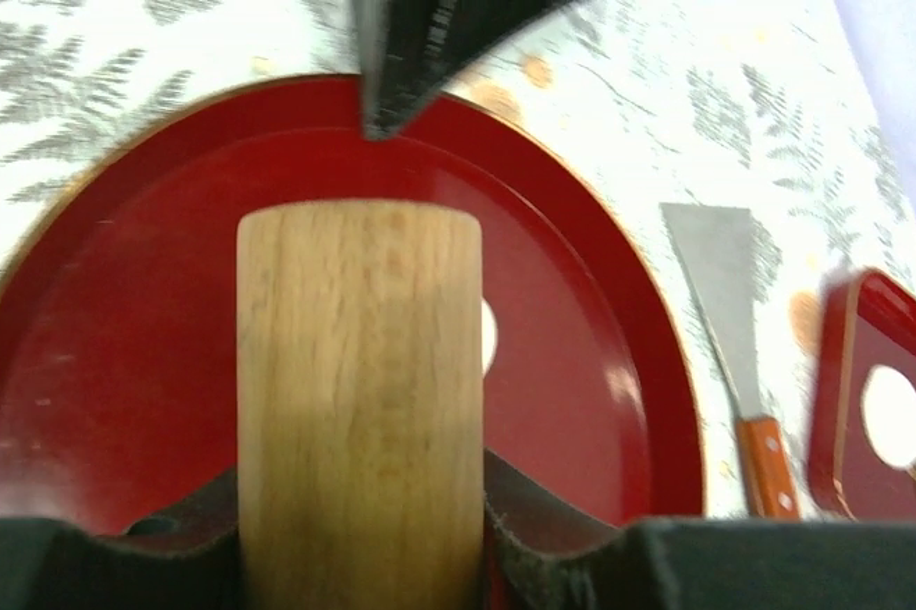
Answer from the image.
Input: Is it false that the dough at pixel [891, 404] sits left of the photo's centre? Format: JSON
Output: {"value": "yes"}
Input: If the gripper must move away from the dough, should it shift left or right in this view? Format: JSON
Output: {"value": "left"}
Input: Towing the smooth wooden rolling pin and the dough away from the lens together, is the smooth wooden rolling pin the trailing one? Format: JSON
Output: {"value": "yes"}
Input: The red plate at pixel [92, 432] lands on which side, right or left, if the image is flipped side-to-side? Format: JSON
Output: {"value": "right"}
Input: In pixel coordinates with the origin at the top-left and y increasing downward, which has the smaller y value: the smooth wooden rolling pin or the dough? Format: JSON
Output: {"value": "the smooth wooden rolling pin"}
